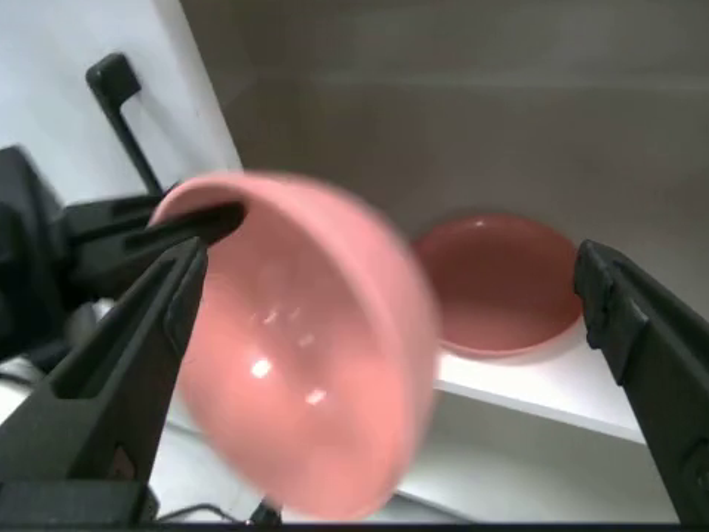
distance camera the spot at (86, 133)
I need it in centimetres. 28.7cm.
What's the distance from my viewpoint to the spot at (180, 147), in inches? 10.5in.
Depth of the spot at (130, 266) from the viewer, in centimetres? 18.8cm.
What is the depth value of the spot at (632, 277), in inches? 4.0in.
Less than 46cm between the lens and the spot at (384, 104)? No.
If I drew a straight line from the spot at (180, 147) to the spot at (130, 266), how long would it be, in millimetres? 104mm.
